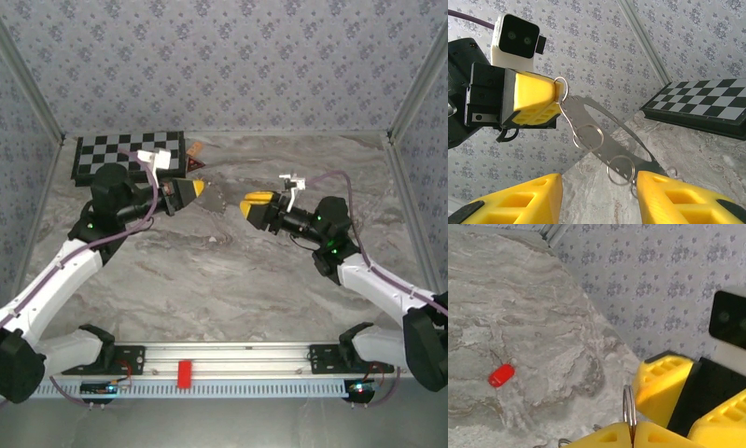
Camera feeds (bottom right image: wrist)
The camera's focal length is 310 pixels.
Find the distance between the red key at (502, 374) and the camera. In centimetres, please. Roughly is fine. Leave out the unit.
48
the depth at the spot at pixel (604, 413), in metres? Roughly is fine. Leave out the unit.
0.57
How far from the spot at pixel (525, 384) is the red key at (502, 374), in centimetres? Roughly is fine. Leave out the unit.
4
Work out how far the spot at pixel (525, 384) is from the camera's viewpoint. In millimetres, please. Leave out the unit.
503
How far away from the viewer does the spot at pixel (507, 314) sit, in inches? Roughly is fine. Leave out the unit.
23
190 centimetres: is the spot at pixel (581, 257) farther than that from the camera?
no
